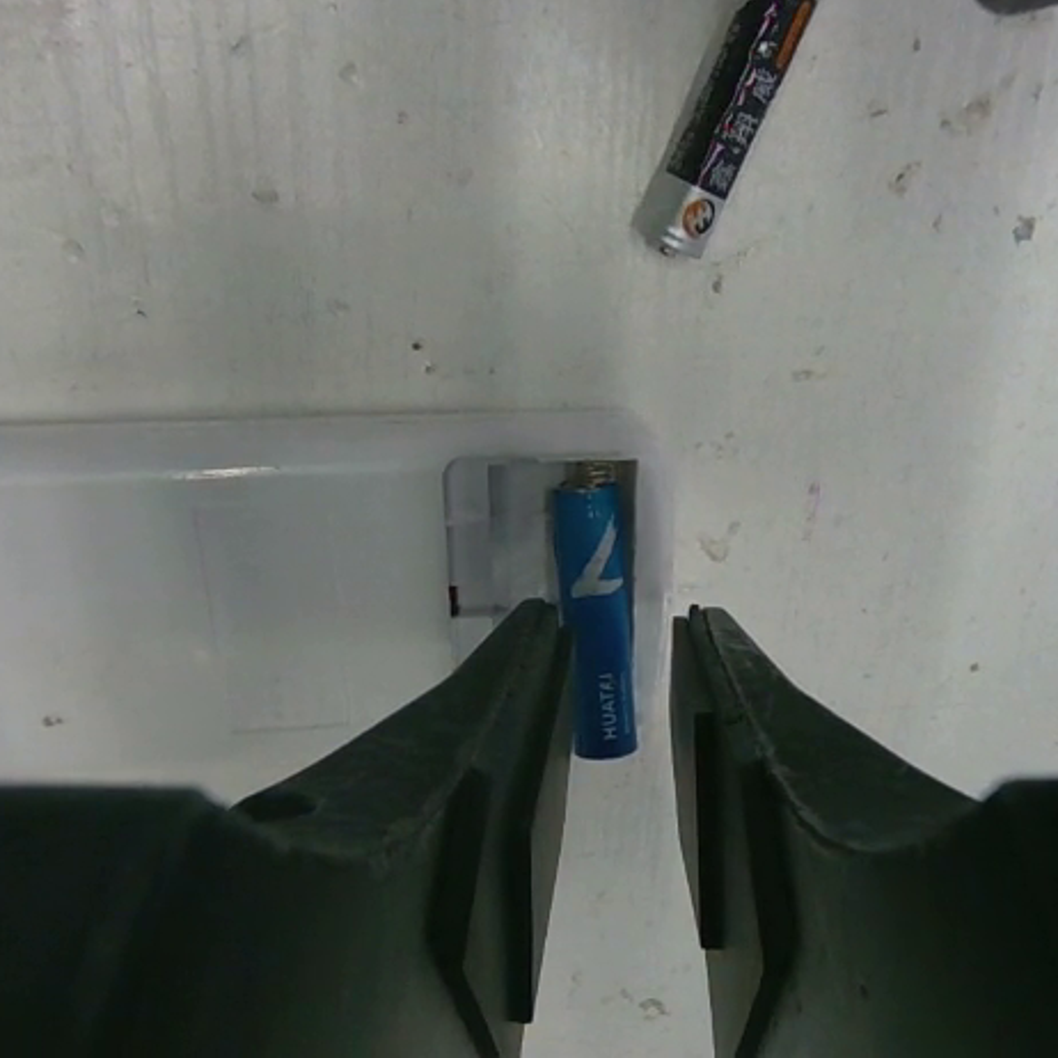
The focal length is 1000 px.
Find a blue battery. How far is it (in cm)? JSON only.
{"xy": [587, 520], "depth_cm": 14.6}
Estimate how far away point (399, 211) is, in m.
0.142
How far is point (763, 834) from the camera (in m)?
0.074
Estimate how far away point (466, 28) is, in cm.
13.4
